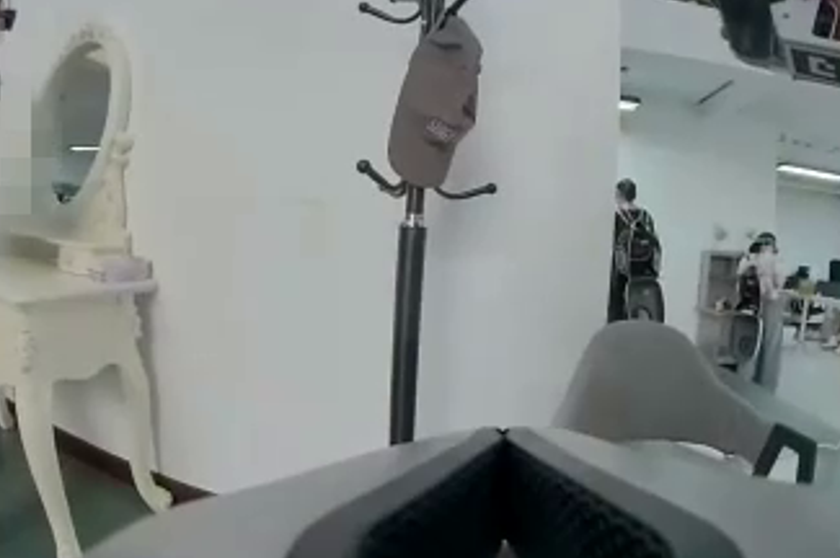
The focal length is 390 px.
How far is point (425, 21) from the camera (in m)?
0.65
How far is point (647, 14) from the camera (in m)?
2.69
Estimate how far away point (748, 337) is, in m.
2.88
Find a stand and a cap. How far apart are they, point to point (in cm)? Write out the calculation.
Stand: pixel (432, 11), depth ~ 64.7 cm
Cap: pixel (432, 117), depth ~ 57.6 cm
Offset in the image plane ~ 22.2 cm
Depth offset = 64.7 - 57.6 = 7.1 cm
Total distance = sqrt(offset in the image plane**2 + depth offset**2) = sqrt(22.2**2 + 7.1**2) = 23.3 cm
